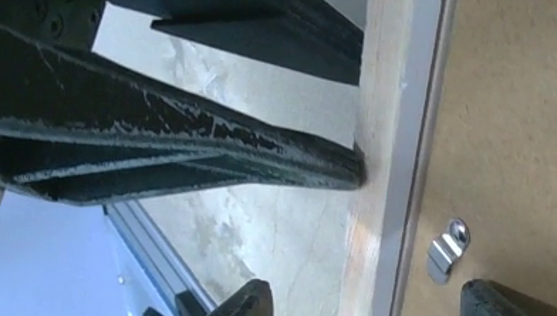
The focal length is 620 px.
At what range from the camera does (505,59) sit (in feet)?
0.389

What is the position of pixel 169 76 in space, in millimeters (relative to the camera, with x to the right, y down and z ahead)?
(-54, -41, 334)

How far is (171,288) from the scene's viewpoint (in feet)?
1.518

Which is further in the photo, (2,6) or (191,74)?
(191,74)

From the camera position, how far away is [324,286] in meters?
0.242

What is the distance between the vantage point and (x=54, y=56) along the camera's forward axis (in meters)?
0.115

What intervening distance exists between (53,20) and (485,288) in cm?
12.0

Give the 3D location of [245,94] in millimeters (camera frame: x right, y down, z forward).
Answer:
(-12, -25, 259)

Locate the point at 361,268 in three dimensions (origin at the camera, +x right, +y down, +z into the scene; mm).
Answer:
(24, 32, 176)

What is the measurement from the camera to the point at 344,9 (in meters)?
0.179

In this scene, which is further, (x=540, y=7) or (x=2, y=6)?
(x=2, y=6)

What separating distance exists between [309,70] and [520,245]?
2.86 inches

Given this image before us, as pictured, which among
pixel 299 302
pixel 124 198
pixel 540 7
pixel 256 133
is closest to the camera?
pixel 540 7

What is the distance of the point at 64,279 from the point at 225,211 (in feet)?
1.159

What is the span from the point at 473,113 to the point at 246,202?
0.174 m

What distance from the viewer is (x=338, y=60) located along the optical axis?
0.508 ft

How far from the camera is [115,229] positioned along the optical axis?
0.571m

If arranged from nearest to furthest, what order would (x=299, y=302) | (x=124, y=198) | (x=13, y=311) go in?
(x=124, y=198) → (x=299, y=302) → (x=13, y=311)

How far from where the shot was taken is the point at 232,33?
0.161 m

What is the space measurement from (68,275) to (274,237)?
404 mm

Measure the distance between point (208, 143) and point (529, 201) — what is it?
2.66 inches

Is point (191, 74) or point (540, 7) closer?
point (540, 7)

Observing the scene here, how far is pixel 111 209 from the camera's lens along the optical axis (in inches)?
22.67
